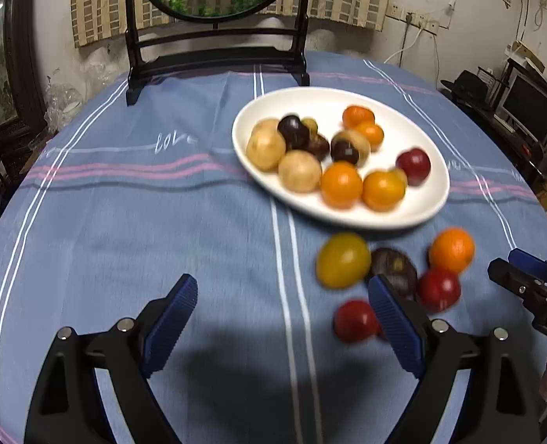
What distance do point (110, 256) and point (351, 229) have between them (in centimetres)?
21.5

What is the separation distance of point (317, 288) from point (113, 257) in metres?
0.172

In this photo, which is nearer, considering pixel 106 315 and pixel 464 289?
pixel 106 315

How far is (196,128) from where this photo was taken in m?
0.285

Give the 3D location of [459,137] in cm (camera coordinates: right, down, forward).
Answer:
(34.6, -15.5, 33.0)

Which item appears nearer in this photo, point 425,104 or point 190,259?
point 190,259

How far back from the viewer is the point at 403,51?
867mm

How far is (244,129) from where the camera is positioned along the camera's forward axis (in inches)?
9.77

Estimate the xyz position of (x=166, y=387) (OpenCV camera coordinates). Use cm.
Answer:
(-7.2, 11.0, 12.0)

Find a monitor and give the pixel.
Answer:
(531, 108)

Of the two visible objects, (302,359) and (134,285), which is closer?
(302,359)

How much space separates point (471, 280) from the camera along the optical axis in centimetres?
17.4

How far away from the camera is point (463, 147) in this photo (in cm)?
31.0

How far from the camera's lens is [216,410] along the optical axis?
0.378ft

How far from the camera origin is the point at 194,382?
126 mm

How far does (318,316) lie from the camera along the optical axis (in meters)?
0.160

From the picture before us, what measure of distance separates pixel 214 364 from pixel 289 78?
1.615ft

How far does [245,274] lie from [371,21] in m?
1.100
